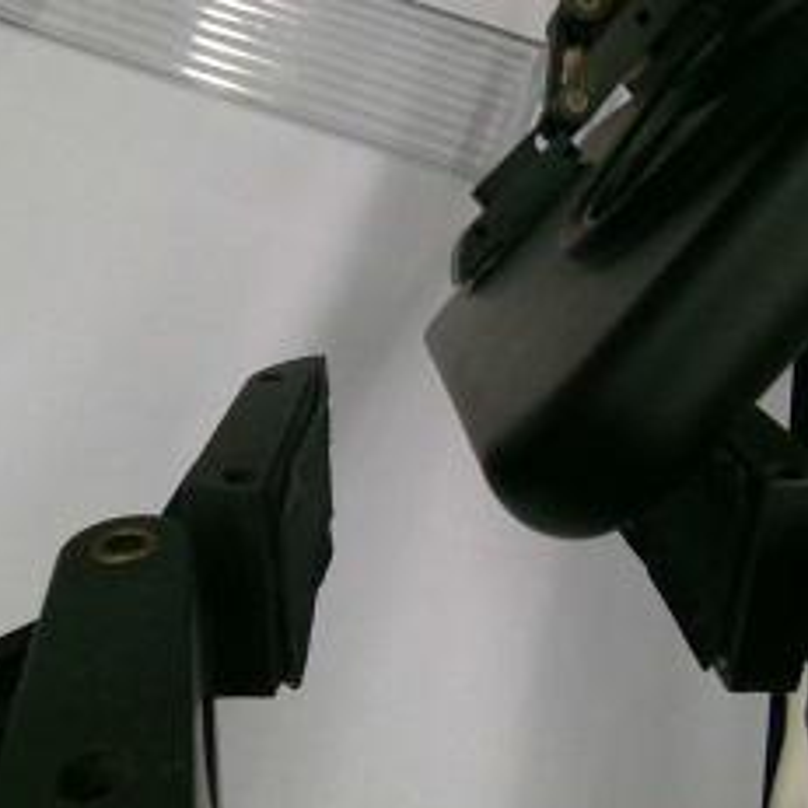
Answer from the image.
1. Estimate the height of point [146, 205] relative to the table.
Approx. 0.0 inches.
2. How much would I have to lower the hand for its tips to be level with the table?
Approx. 5.9 inches.
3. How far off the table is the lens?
Approx. 9.8 inches.
